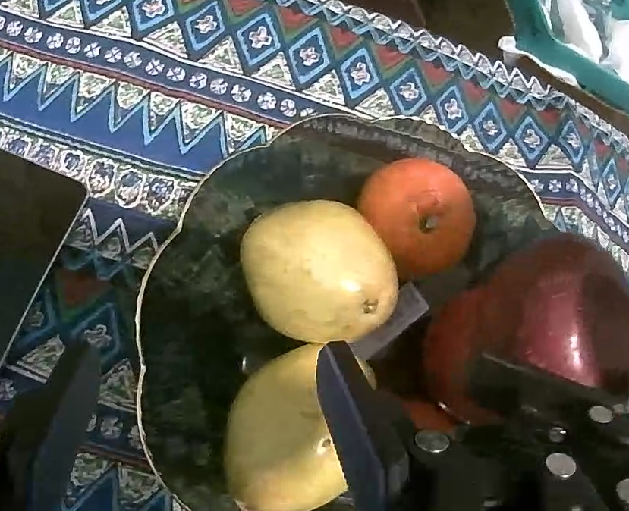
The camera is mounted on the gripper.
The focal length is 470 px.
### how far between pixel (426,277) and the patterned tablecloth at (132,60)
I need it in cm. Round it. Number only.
21

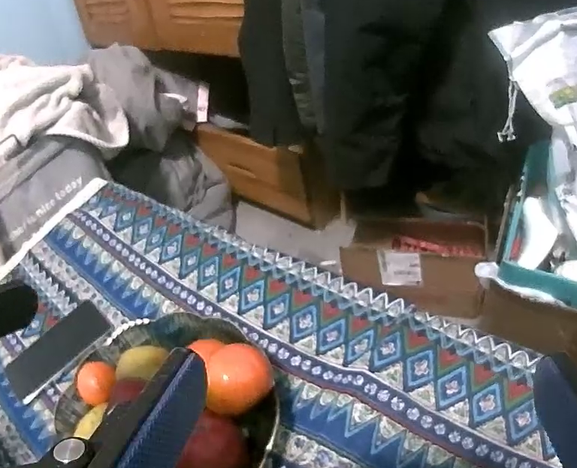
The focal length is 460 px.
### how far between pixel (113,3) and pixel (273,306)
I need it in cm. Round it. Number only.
92

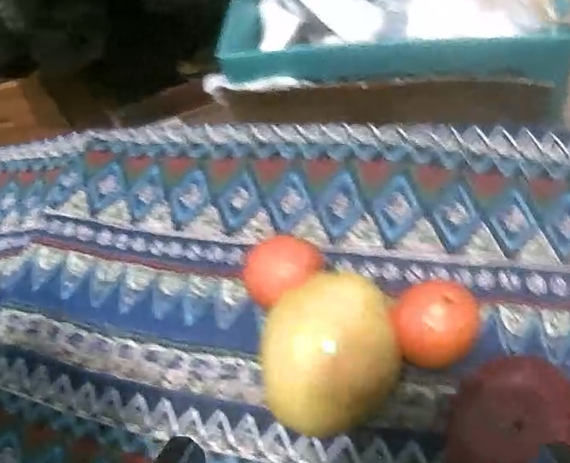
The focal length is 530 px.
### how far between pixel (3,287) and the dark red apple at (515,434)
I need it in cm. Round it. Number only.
36

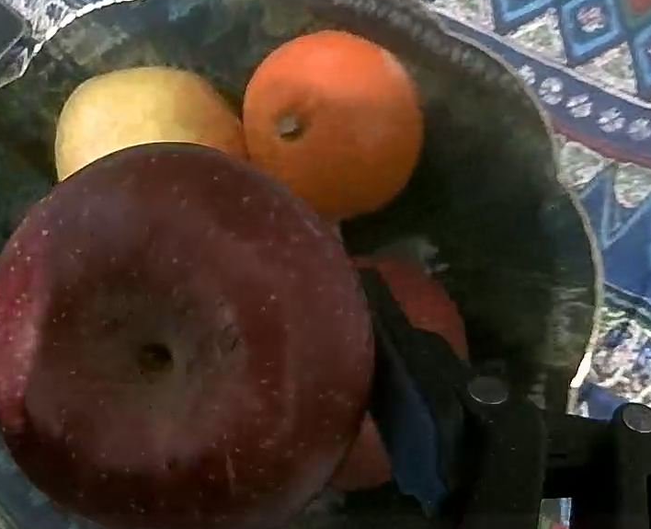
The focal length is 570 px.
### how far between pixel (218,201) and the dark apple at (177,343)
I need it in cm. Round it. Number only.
2

